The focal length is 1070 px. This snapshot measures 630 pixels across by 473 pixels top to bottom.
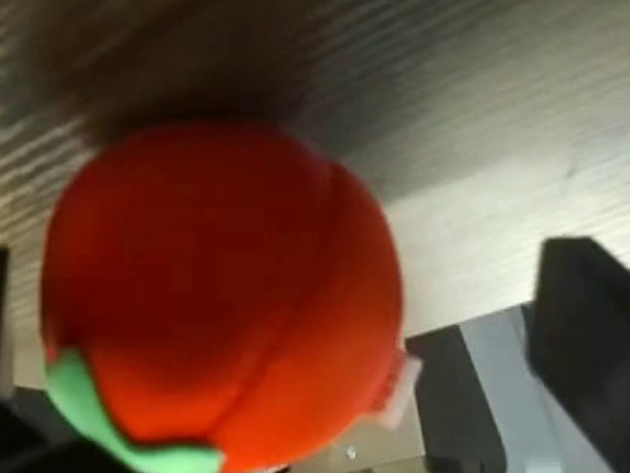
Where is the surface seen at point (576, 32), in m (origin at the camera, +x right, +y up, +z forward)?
(0.033, 0.026, 0.146)

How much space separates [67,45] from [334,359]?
0.052 m

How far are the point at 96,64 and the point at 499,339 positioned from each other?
3.104 feet

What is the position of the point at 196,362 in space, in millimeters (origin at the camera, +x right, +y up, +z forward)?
(-15, -16, 133)

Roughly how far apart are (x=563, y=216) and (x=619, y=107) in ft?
0.137

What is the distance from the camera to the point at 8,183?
164mm

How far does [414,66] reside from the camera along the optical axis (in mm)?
148

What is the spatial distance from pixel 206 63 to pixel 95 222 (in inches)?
1.00

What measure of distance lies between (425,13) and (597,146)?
0.055 metres

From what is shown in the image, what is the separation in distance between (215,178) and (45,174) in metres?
0.039

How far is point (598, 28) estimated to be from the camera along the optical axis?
0.146 m

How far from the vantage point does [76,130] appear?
152mm

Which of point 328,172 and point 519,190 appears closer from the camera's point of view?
point 328,172

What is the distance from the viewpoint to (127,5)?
0.124 m

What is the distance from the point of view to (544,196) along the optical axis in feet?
0.649

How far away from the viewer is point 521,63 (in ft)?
0.497

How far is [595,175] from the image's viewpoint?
0.631 feet

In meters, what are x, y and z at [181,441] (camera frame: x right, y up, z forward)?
(-0.017, -0.026, 0.135)

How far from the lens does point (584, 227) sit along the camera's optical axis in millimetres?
214
